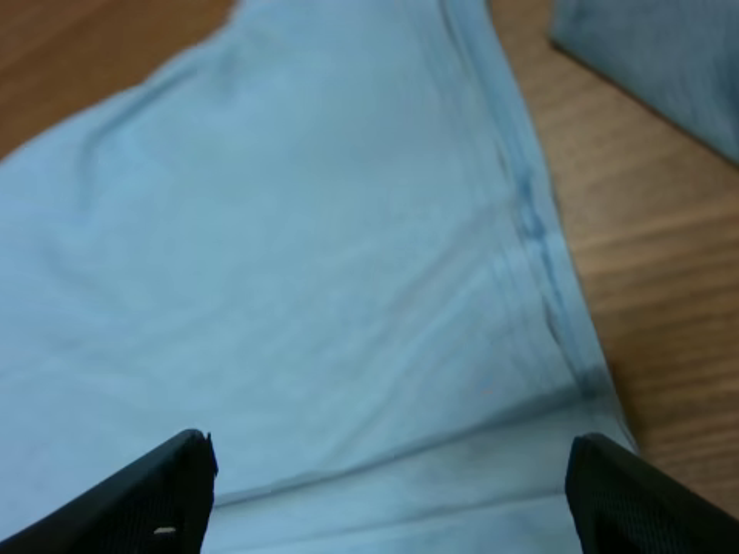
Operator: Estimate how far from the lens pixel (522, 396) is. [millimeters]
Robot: 211 millimeters.
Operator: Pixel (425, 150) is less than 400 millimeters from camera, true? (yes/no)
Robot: Yes.
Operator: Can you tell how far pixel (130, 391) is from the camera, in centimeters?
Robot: 29.1 centimeters.
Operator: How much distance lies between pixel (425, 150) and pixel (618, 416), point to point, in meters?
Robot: 0.140 meters.
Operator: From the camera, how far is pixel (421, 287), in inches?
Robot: 9.0 inches.
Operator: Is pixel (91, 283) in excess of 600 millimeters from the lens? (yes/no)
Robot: No.
